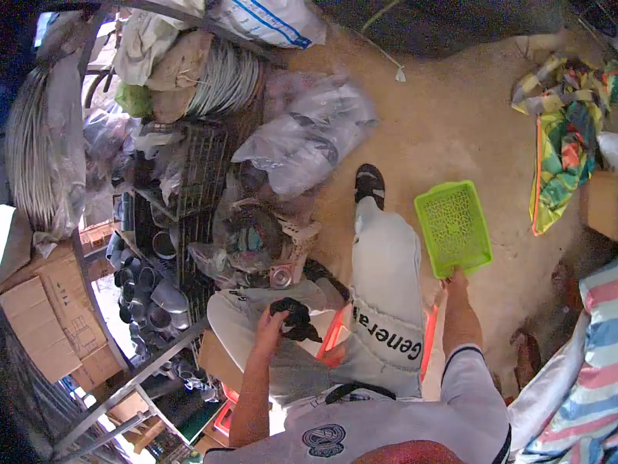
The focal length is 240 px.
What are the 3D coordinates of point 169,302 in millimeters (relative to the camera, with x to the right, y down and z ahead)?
(-684, 333, 976)

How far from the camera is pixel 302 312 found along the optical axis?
1.847 feet

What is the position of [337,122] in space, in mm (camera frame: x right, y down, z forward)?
(80, -337, 673)

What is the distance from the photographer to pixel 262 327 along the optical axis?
504 millimetres

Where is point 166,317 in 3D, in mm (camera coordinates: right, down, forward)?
(-744, 426, 1011)

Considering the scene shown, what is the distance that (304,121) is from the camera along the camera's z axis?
0.66 m

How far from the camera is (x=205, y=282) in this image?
3.017 feet

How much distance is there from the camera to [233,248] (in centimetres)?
85.3

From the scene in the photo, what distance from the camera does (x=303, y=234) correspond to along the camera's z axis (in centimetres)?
86.2

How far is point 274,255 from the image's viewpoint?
2.703ft

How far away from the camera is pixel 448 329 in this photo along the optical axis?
0.42m

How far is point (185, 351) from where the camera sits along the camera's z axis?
1114mm
